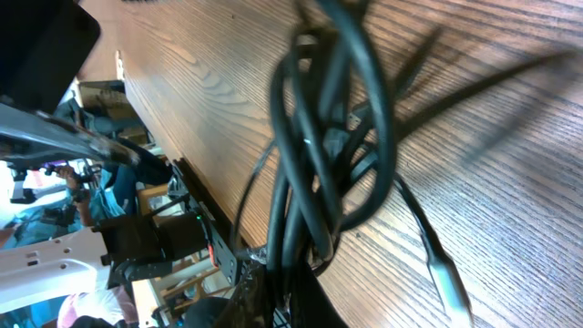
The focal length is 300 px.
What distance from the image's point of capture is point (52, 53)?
0.432 feet

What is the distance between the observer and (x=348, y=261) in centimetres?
26.4

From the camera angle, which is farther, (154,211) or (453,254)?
(154,211)

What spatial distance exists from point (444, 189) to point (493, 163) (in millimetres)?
32

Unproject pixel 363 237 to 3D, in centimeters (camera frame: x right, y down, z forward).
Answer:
(6.1, 6.1, 24.3)

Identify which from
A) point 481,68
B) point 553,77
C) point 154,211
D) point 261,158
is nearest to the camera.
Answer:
point 553,77

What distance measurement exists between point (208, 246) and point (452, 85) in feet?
1.348

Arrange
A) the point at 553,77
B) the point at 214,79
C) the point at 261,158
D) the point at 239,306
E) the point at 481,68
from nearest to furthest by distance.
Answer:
the point at 239,306 < the point at 553,77 < the point at 481,68 < the point at 261,158 < the point at 214,79

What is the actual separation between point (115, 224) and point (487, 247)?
396 mm

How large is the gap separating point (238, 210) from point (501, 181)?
31.7 centimetres

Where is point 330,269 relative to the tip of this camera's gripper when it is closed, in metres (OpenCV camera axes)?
(0.040, 0.069, 0.192)

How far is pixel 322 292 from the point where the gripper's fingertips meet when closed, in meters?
0.027

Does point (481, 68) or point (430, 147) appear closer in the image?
point (481, 68)

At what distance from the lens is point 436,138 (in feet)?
0.580

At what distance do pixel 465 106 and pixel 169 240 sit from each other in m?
0.388

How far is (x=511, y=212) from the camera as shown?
15.5 centimetres

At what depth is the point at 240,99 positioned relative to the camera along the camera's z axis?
1.134ft

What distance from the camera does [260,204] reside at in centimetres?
36.8

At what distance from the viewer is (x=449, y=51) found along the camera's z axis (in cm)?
16.0

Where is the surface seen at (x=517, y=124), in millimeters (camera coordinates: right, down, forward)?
(113, -19, 144)

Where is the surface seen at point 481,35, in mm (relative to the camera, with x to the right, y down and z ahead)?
(97, -64, 147)

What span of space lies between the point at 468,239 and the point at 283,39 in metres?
0.210

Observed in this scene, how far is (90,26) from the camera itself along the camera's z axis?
0.138m

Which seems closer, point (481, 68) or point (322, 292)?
point (322, 292)

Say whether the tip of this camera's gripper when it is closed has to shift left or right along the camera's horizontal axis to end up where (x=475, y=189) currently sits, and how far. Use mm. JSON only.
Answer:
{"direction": "right", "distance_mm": 106}

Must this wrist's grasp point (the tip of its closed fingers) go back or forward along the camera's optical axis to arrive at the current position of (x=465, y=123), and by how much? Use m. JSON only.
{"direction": "forward", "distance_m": 0.068}

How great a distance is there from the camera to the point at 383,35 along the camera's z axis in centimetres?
18.8
